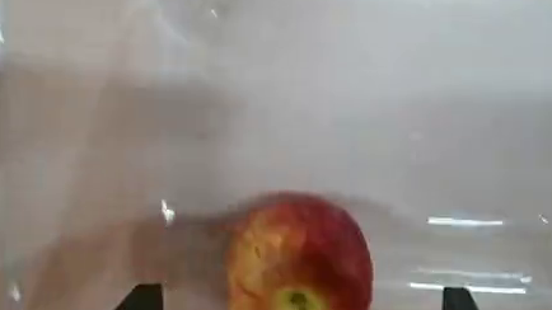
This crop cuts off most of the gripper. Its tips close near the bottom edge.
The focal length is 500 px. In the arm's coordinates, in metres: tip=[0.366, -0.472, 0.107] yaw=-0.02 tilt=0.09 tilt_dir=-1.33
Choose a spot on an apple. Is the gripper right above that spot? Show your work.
Apple: at (299, 261)
Spot straight below the gripper: (311, 223)
Error right in the picture: about -0.005 m
Error up in the picture: about -0.012 m
Picture right, in the arm's axes = (cos(yaw), sin(yaw)) = (cos(-0.02), sin(-0.02)) = (1.000, -0.020)
Picture up, in the arm's axes = (-sin(yaw), cos(yaw)) = (0.020, 1.000)
Move = error right * picture right + error up * picture up = -0.005 * (1.000, -0.020) + (-0.012) * (0.020, 1.000) = (-0.005, -0.012) m
Goal = tip + move = (0.366, -0.472) + (-0.005, -0.012) = (0.361, -0.484) m
Distance to move = sqrt((-0.005)^2 + (-0.012)^2) = 0.013 m
Lined up (within 0.02 m)? 0.013 < 0.02, so yes
